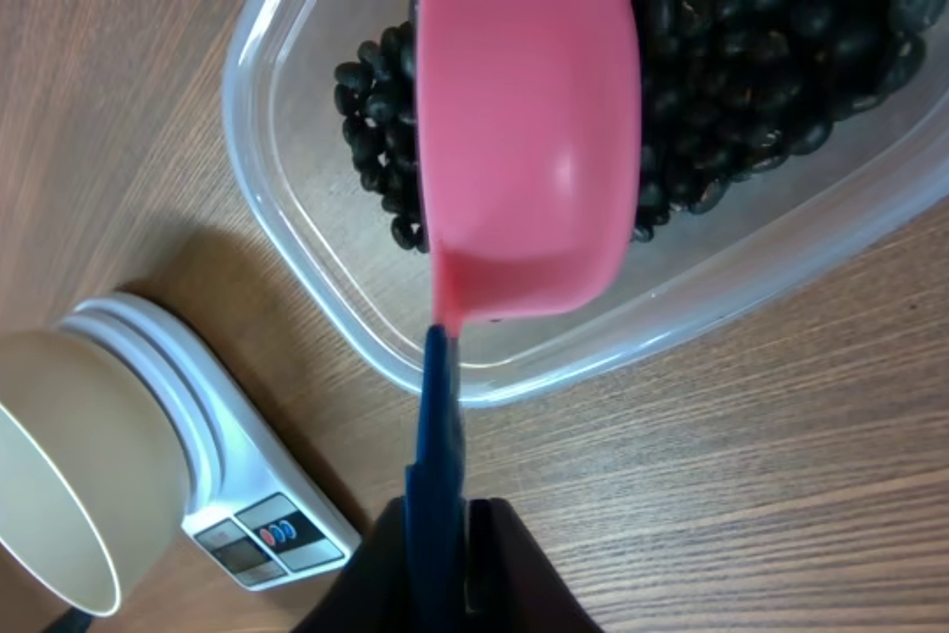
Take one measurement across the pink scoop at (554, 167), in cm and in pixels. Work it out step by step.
Real size ~ 4.7 cm
Edges: (422, 167), (638, 167)
Apparent size = 638 - 422 = 216 px
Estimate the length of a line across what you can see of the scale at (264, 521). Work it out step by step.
Real size ~ 21.5 cm
Edges: (84, 300), (306, 576)
Apparent size = sqrt((306 - 84)**2 + (576 - 300)**2) = 354 px
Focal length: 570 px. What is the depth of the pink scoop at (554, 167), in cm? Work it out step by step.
Distance = focal length * real size / apparent size = 570 * 4.7 / 216 = 12.4 cm
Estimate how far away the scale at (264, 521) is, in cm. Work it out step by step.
Distance = focal length * real size / apparent size = 570 * 21.5 / 354 = 34.6 cm
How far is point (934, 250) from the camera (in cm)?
15.1
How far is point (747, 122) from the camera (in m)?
0.128
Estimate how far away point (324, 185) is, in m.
0.241
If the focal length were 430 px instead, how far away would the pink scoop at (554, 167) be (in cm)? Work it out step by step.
Distance = focal length * real size / apparent size = 430 * 4.7 / 216 = 9.4 cm
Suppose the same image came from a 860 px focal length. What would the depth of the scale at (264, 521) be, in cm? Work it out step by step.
Distance = focal length * real size / apparent size = 860 * 21.5 / 354 = 52.2 cm
